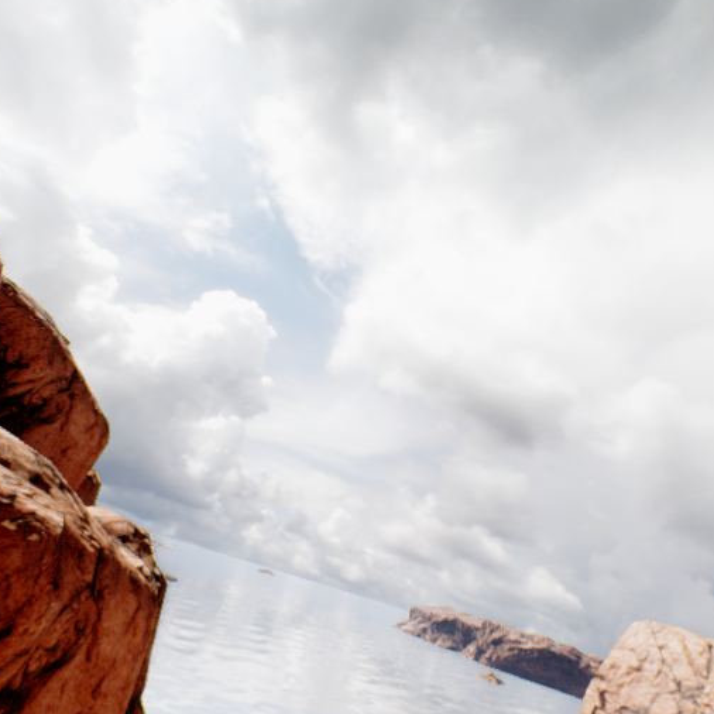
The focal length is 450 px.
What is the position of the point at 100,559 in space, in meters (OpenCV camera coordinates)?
(-9.73, 7.68, 17.70)

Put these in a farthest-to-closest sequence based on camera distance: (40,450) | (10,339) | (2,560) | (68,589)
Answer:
(40,450)
(10,339)
(68,589)
(2,560)

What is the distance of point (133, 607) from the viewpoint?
20112 mm

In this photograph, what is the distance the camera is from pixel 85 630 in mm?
16889

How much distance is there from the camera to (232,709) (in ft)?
175

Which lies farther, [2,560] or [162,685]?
[162,685]

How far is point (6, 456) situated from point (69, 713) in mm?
9297

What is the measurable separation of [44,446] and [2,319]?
8844mm

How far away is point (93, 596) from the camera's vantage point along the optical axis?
55.6ft

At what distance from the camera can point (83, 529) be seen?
17.1 metres

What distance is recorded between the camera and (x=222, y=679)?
63168mm

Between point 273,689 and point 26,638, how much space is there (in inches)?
2610

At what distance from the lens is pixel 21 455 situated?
1642 centimetres

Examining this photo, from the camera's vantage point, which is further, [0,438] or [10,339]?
[10,339]

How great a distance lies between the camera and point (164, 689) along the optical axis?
2096 inches

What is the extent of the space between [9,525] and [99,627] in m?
7.87

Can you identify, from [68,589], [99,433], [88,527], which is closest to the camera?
[68,589]

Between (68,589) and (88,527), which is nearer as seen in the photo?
(68,589)

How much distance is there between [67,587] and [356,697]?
76840 mm

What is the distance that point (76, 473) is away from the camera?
31.0m

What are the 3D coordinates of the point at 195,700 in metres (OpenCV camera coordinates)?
(-18.05, 38.53, 52.63)

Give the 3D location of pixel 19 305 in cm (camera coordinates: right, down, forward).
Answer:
(-1766, -277, 2387)

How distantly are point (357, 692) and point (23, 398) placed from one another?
78.4m
